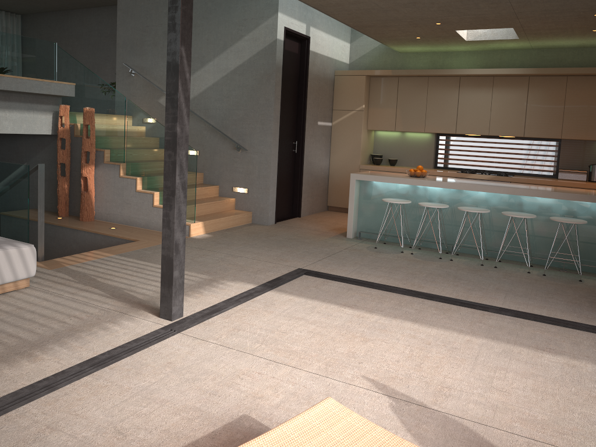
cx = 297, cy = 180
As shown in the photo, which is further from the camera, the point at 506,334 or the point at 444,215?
the point at 444,215

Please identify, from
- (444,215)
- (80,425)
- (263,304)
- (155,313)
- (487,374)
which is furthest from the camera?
(444,215)

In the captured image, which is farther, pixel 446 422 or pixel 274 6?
pixel 274 6

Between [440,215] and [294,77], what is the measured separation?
3295 mm

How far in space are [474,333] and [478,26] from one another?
14.8 ft

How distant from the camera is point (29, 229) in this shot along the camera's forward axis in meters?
7.39

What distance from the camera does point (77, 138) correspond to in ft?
25.0

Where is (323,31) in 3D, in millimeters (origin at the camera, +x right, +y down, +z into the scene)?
(432, -2546, 8776)

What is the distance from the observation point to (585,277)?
567 centimetres

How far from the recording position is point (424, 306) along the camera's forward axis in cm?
447

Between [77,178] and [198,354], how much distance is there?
5.23 m

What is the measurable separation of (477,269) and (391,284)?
1318 mm

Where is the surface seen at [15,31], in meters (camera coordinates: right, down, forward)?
(-7.85, -4.13, 14.30)

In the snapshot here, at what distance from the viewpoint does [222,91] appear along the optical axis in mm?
8030

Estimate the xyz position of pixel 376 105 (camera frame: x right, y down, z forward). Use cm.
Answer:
(140, -134, 921)

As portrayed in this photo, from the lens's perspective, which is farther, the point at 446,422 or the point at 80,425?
the point at 446,422

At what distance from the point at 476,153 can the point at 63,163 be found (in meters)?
6.77

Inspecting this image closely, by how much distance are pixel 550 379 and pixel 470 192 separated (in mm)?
3502

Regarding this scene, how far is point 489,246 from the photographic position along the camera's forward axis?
6.41 metres

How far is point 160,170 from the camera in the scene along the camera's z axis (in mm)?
6972

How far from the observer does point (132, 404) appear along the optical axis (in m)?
2.67

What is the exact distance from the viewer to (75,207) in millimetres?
7716

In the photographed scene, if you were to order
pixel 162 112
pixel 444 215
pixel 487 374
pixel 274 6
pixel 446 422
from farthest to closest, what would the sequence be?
pixel 162 112, pixel 274 6, pixel 444 215, pixel 487 374, pixel 446 422
